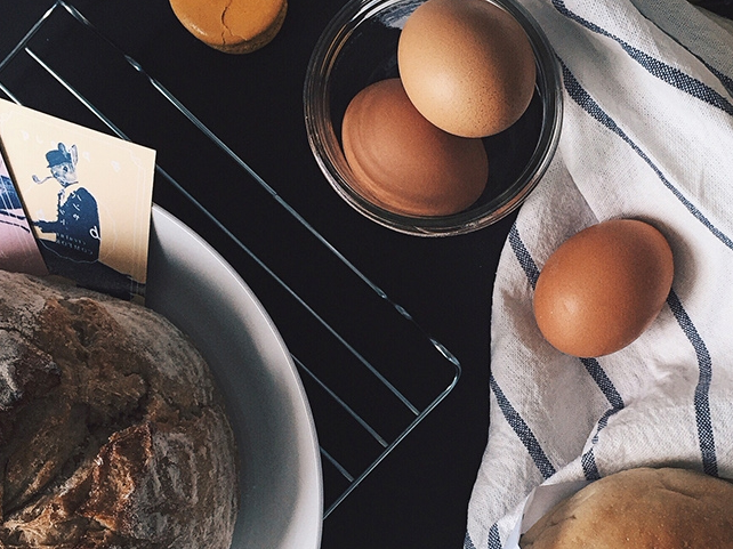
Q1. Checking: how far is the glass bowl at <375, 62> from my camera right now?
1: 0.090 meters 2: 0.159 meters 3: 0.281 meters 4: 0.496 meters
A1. 4

